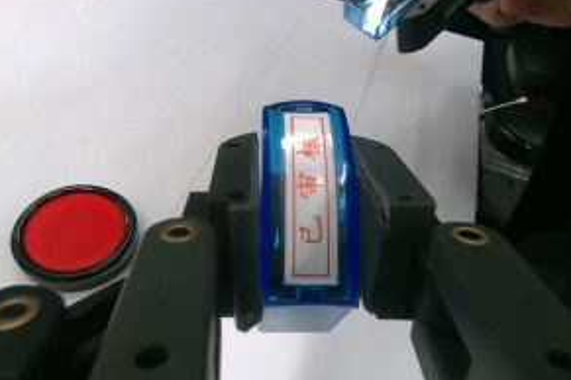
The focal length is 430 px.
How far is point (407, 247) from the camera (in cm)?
8.7
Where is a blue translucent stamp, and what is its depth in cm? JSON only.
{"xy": [309, 175], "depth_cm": 10.1}
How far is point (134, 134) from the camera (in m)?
0.317
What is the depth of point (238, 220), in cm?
8.6
